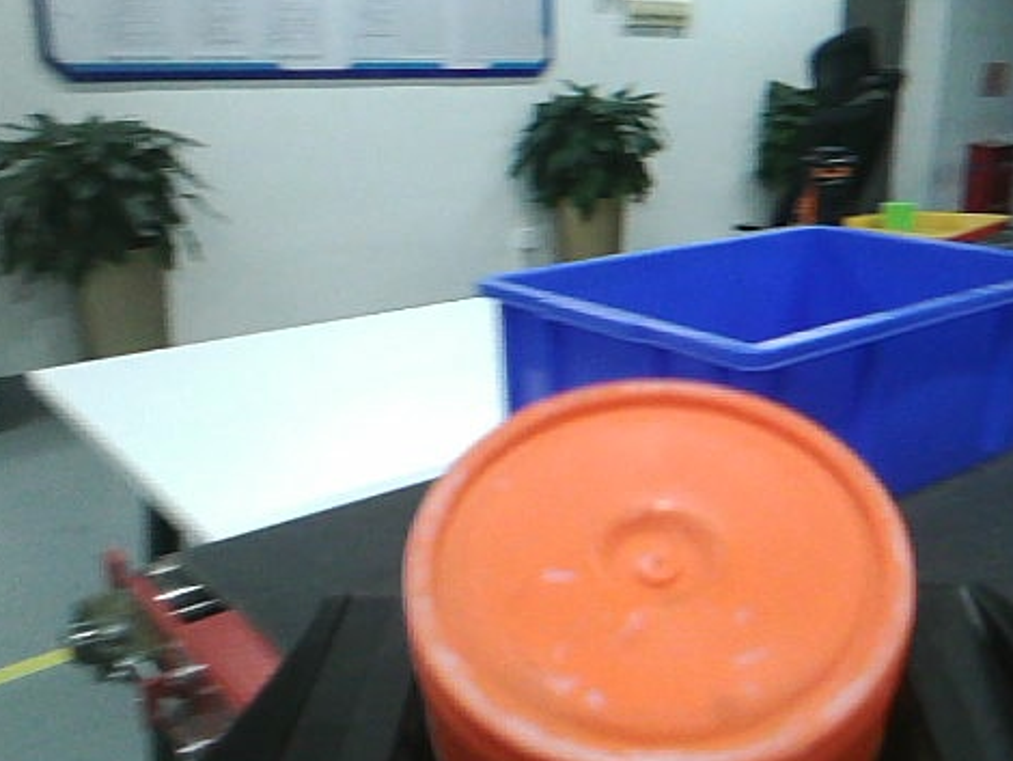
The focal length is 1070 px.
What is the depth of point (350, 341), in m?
1.595
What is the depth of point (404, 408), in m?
1.291
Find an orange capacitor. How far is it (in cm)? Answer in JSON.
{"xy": [662, 624], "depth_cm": 9.3}
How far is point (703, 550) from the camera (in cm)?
9.9
